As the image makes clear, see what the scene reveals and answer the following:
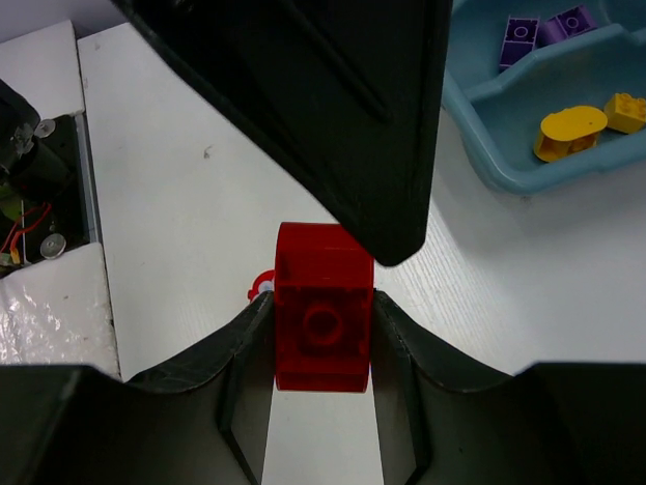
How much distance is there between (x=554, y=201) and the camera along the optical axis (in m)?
0.409

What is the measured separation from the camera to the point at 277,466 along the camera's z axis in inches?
13.55

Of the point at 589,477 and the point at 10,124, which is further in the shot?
the point at 10,124

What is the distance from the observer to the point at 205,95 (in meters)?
0.081

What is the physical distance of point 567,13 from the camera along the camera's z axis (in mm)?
466

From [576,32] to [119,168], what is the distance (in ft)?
1.838

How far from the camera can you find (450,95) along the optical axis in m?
0.362

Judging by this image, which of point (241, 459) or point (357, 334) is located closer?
point (241, 459)

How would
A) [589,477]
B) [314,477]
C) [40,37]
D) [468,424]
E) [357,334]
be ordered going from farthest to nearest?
[40,37]
[314,477]
[357,334]
[468,424]
[589,477]

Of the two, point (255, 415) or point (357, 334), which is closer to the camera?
point (255, 415)

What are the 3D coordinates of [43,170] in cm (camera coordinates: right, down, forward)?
(-30.6, -7.9, 44.0)

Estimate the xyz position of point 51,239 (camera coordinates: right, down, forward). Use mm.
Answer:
(-304, -3, 452)

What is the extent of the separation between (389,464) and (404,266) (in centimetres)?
31.6

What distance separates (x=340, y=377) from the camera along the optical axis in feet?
0.451

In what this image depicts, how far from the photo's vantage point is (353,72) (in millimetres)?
83

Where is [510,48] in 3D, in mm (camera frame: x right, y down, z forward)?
(205, -212, 442)

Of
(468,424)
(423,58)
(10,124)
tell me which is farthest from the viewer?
(10,124)

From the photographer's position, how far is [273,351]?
0.127 meters

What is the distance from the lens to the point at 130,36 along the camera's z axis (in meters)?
0.581

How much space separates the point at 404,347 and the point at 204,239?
14.86 inches

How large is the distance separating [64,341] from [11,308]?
80mm

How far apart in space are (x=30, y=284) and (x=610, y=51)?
0.650m

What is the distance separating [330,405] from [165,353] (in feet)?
0.547
